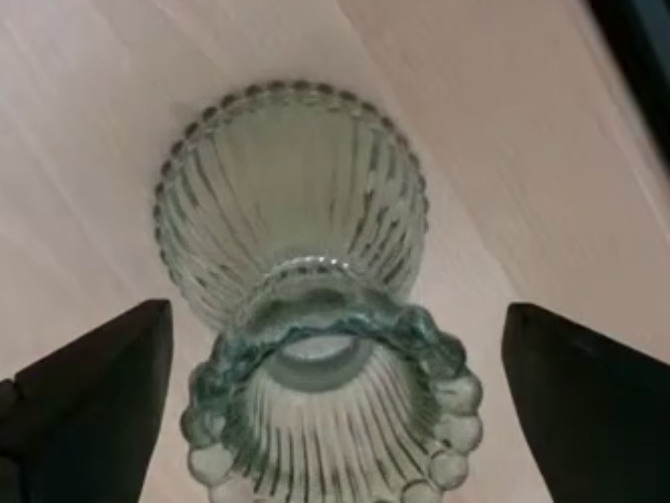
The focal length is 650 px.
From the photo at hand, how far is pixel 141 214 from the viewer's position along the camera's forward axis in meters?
0.167

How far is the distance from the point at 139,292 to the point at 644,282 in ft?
0.466

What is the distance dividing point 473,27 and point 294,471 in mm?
117

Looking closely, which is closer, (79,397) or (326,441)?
(79,397)

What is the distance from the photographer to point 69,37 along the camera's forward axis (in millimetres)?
149

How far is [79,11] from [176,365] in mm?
97

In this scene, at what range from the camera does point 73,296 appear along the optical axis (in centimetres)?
17.2

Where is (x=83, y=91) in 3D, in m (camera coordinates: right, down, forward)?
(-0.062, -0.039, 0.154)

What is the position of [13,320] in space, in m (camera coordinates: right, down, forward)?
(-0.088, 0.019, 0.172)

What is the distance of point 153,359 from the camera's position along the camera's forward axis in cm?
9.2

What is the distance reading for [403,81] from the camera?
6.47 inches

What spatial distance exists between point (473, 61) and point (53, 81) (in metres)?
0.105

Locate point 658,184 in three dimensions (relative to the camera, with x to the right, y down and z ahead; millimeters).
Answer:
(88, -19, 185)

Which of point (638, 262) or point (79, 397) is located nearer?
point (79, 397)

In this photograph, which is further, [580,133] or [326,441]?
[580,133]

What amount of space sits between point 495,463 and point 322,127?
0.120 metres

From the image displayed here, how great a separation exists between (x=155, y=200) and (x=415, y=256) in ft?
0.228

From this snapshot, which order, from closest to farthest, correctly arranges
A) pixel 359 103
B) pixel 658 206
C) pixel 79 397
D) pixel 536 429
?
pixel 79 397 < pixel 536 429 < pixel 359 103 < pixel 658 206

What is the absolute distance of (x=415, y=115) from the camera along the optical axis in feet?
0.551

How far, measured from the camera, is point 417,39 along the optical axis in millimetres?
161

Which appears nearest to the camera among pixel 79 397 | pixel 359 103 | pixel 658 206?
pixel 79 397

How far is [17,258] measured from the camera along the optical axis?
0.166m

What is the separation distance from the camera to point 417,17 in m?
0.160
